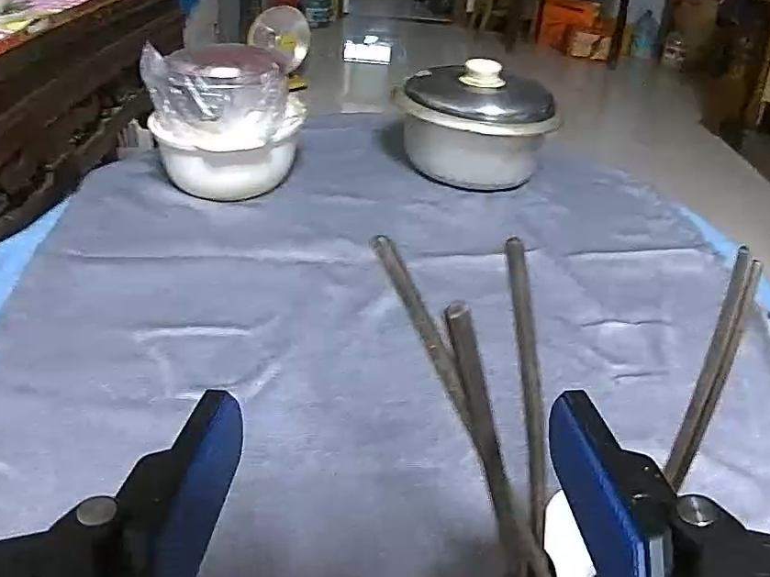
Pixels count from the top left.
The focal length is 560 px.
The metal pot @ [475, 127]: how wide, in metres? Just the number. 0.189
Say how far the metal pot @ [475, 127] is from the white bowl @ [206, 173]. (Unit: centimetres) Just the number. 29.8
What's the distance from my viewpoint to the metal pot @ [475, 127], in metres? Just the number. 0.608
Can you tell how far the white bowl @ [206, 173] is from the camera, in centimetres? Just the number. 57.5
